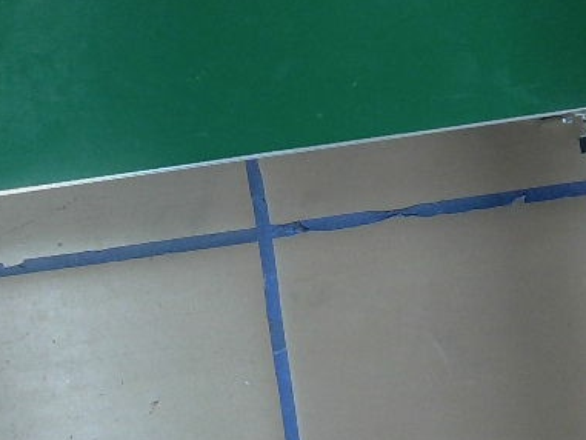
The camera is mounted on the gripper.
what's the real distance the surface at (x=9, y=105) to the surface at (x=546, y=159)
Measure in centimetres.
around 35.8 cm

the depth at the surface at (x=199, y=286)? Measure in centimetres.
around 50.8 cm

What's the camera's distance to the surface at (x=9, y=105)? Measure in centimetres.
around 43.2 cm

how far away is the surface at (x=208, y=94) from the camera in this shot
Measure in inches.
around 16.9 in

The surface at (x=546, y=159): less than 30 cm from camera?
no

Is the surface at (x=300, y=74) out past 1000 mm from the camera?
no

